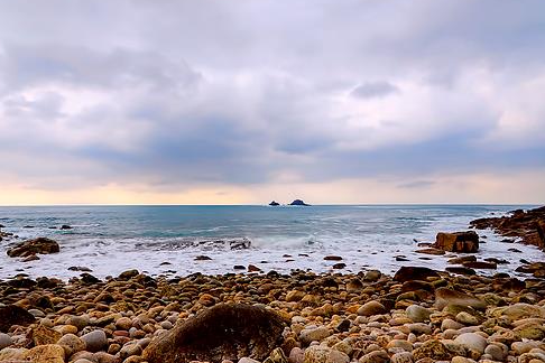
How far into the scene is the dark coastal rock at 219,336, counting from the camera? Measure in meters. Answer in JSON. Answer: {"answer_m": 2.38}
